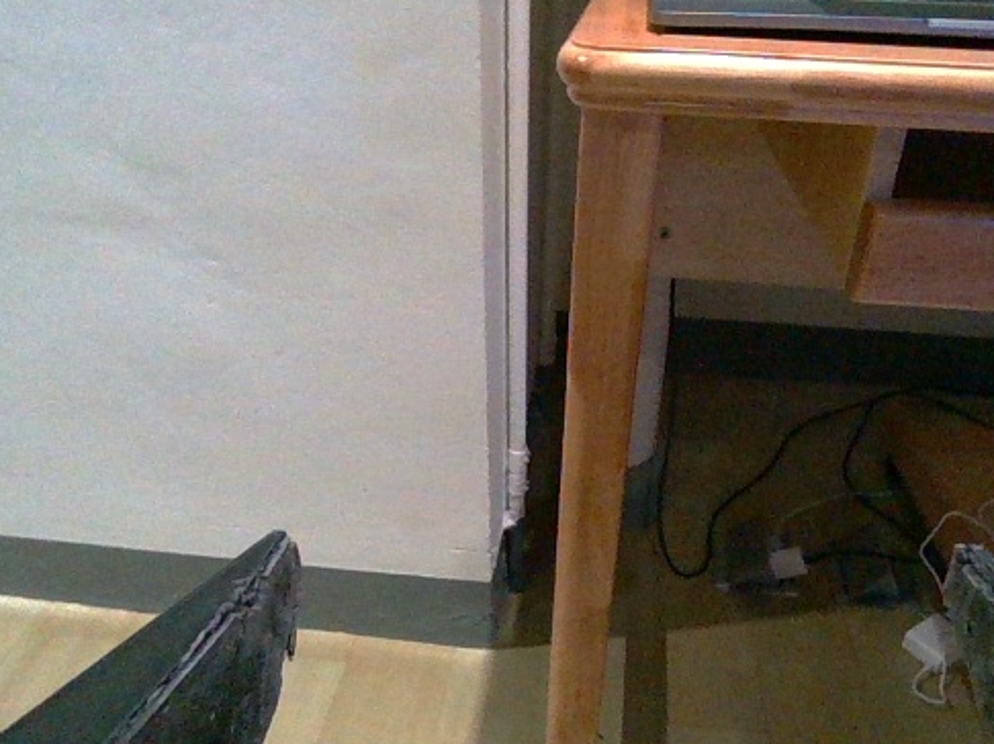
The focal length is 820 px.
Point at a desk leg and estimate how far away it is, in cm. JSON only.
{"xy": [620, 142], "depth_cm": 37.6}
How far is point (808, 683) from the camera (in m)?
1.00
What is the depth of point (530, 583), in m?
1.11
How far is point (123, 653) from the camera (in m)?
0.08
